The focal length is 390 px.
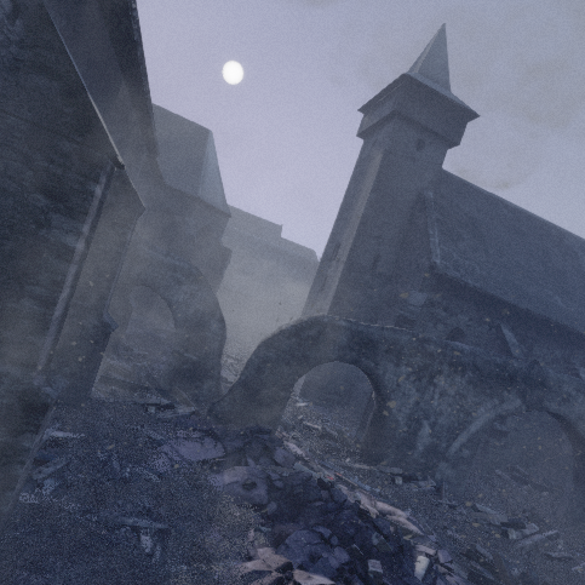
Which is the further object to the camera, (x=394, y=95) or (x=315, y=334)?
(x=394, y=95)

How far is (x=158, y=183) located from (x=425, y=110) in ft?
43.7

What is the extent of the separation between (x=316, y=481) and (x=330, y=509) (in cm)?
139

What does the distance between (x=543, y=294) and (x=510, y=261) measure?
2069mm

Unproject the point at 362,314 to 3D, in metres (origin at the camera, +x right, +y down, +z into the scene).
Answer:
(3.19, 0.95, 18.00)

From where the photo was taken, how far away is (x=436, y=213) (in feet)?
59.3

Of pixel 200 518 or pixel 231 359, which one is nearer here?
pixel 200 518

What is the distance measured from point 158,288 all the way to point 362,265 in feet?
32.2

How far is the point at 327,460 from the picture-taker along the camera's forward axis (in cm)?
1142

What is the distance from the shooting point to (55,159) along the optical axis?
13.4 feet

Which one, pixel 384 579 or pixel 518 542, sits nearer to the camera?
pixel 384 579

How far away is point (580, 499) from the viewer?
43.9ft

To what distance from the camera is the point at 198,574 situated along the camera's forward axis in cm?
502

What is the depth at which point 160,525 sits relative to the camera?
20.0 ft

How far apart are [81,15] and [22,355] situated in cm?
445

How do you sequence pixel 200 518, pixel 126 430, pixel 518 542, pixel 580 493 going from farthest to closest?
1. pixel 580 493
2. pixel 518 542
3. pixel 126 430
4. pixel 200 518

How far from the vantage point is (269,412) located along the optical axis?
10934 mm

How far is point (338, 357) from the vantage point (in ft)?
36.6

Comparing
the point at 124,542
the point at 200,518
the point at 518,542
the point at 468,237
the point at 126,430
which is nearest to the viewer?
the point at 124,542

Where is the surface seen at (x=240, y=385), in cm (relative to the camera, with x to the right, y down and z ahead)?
(-145, 254, 1074)

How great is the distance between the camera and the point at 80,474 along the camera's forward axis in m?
6.35

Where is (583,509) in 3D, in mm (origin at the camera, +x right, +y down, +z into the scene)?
(9358, 6957, 13232)

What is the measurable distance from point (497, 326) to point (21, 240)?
58.0 feet
